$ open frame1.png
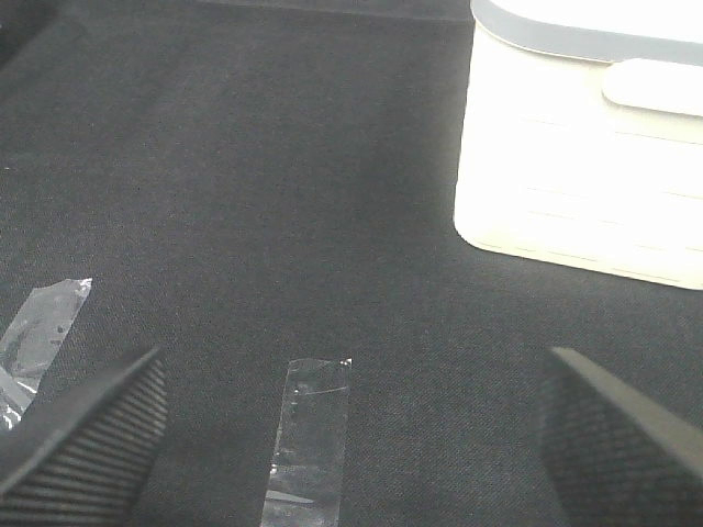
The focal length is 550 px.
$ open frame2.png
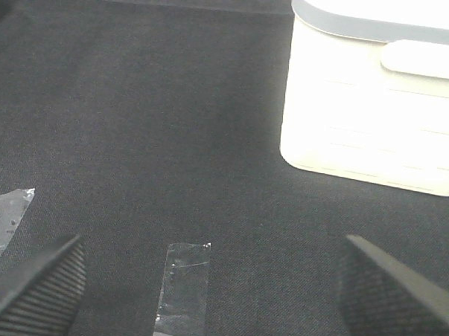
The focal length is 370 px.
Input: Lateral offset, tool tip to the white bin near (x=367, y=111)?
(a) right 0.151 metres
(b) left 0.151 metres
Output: a
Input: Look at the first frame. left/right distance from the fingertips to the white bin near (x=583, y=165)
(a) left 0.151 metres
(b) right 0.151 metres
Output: b
